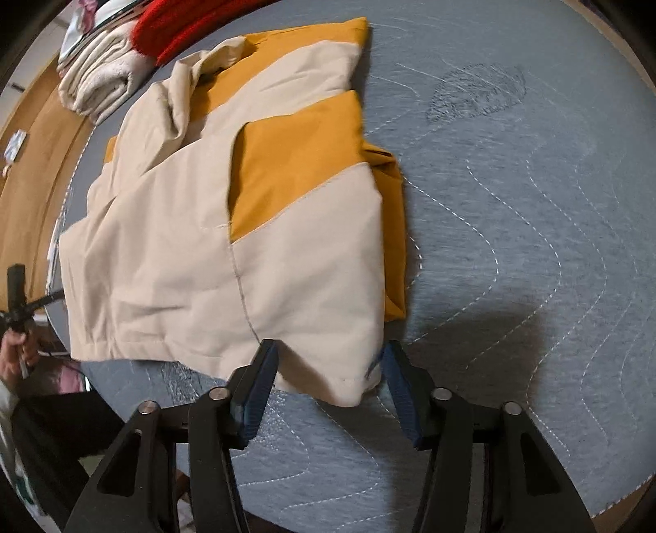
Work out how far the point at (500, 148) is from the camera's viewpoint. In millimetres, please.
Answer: Estimated at 132 mm.
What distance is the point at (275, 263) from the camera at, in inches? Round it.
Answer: About 5 in from the camera.
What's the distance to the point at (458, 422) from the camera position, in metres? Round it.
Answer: Looks like 0.06 m.
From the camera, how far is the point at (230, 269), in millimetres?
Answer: Close to 136 mm.
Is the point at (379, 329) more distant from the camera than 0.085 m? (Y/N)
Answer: Y
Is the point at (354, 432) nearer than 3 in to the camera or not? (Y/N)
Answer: N
